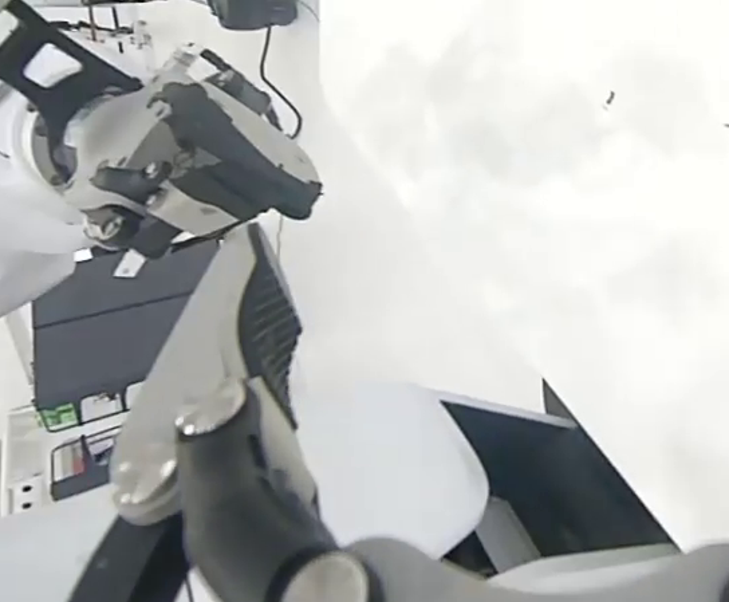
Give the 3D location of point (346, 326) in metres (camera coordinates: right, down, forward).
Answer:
(-0.049, 0.108, 3.294)

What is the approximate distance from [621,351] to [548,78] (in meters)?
0.17

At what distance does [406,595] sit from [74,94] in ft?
1.08

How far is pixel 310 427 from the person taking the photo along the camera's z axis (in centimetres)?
51.9

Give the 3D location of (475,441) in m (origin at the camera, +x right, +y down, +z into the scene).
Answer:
(0.138, 0.165, 0.747)

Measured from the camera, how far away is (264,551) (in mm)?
78

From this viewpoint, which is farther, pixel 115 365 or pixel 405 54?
pixel 115 365

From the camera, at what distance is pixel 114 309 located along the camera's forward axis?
4.31 m

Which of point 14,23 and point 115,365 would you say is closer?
point 14,23

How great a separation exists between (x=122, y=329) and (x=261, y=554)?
4478mm

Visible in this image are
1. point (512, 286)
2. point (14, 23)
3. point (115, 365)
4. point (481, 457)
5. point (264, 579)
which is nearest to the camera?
point (264, 579)

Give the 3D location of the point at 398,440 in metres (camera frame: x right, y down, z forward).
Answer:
(0.033, 0.104, 0.500)

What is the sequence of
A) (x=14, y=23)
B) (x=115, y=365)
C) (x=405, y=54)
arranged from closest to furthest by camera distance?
1. (x=14, y=23)
2. (x=405, y=54)
3. (x=115, y=365)

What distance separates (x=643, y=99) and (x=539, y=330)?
0.617 ft

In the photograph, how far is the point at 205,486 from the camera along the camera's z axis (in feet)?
0.28

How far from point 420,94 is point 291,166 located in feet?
0.84

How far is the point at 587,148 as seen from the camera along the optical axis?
30.6 centimetres

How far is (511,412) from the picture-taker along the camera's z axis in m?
0.74

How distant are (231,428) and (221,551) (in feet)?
0.05

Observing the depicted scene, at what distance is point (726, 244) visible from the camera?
0.23 meters

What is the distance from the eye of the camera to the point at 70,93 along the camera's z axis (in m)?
0.34

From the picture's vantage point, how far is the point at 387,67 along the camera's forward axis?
1.726ft
